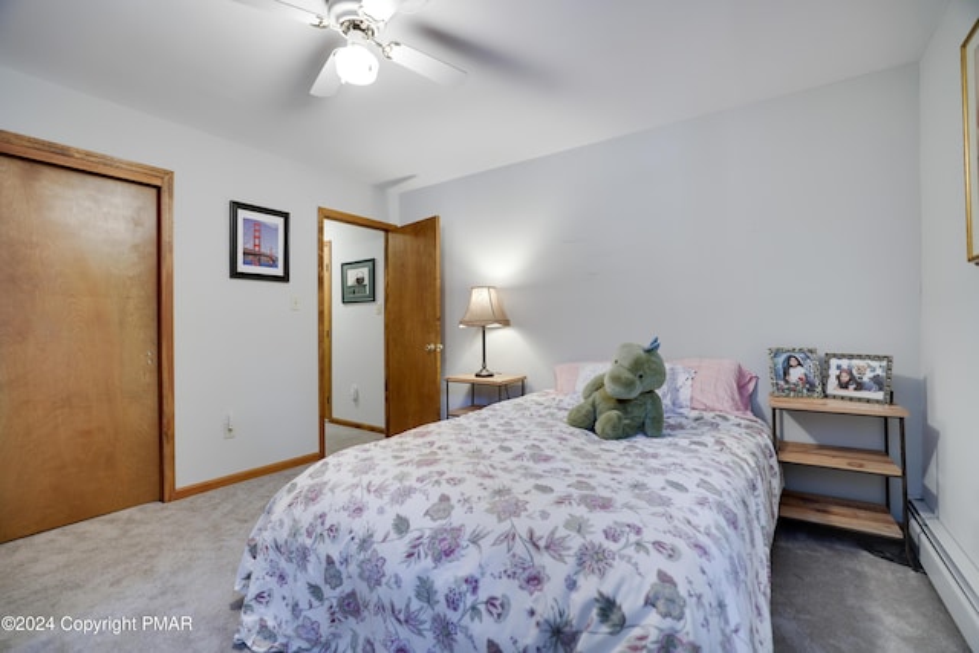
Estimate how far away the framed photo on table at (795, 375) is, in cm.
226.8
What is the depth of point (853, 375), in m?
2.139
